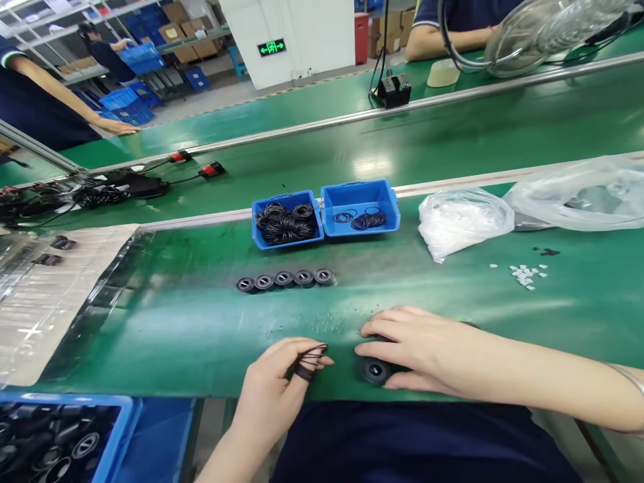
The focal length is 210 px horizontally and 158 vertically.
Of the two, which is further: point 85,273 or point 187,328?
point 85,273

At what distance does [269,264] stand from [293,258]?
47 mm

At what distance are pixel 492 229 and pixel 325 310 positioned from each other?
0.27 m

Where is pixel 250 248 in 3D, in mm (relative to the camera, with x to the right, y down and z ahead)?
(-145, 19, 418)

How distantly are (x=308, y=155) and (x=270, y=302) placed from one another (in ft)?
1.83

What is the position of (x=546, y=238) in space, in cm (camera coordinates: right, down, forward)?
(33.5, -0.6, 34.7)

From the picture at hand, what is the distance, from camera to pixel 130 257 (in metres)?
0.46

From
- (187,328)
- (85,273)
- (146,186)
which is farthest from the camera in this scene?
(146,186)

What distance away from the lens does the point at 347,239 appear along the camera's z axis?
0.40 metres

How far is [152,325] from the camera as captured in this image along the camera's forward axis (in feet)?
1.14

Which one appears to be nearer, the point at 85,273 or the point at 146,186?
the point at 85,273

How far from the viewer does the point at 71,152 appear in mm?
1130

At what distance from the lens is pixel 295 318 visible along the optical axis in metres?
0.32

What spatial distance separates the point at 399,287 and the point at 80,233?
28.53 inches

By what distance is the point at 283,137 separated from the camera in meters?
0.66

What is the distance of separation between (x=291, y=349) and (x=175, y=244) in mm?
406

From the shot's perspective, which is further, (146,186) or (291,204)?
(146,186)

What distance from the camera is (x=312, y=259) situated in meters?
0.38

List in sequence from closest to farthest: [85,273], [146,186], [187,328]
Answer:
[187,328], [85,273], [146,186]

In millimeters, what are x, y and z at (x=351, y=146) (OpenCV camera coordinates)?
(86, -373, 643)

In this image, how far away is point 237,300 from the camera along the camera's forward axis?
0.36 meters

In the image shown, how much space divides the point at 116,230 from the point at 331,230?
48.1 centimetres

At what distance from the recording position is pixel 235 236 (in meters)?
0.45
